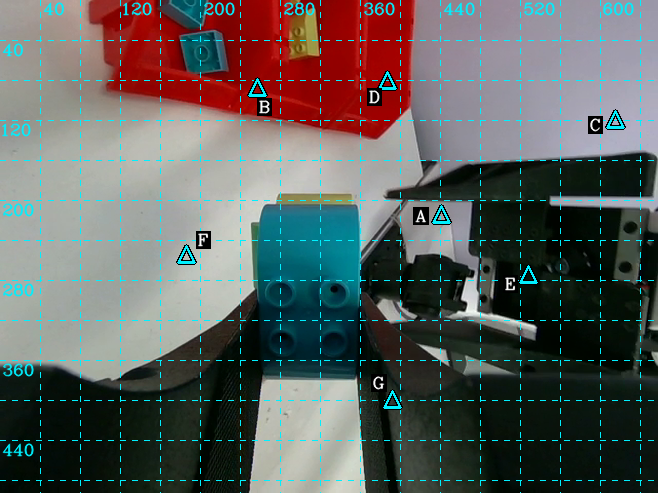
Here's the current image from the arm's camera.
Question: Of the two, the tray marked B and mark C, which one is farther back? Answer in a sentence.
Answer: As for the tray marked B and mark C, the farther away is mark C.

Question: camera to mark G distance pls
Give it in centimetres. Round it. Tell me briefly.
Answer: Measured from the camera, mark G is 7 cm away.

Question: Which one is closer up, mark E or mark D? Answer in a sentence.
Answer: Between mark E and mark D, the one closer to the camera is mark E.

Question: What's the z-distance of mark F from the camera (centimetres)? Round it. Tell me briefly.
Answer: Mark F lies at roughly 38 cm from the camera.

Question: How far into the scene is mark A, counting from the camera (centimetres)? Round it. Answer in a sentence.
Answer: The z-distance from the camera to mark A is 83 cm.

